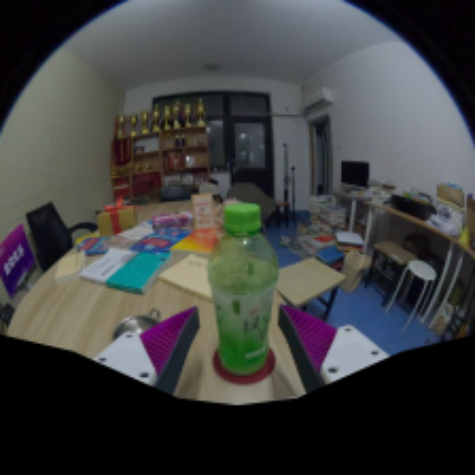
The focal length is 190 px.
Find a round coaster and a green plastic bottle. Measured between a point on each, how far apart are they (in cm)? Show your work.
Round coaster: at (266, 370), depth ≈ 19.9 cm
Green plastic bottle: at (242, 266), depth ≈ 12.6 cm
Offset in the image plane ≈ 16.3 cm
Depth offset = 19.9 - 12.6 = 7.3 cm
Total distance = √(offset in the image plane² + depth offset²) = √(16.3² + 7.3²) = 17.9 cm
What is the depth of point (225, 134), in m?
3.09
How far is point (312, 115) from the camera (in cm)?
283.9
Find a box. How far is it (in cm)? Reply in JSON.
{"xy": [117, 219], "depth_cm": 71.5}
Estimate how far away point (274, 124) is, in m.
3.15
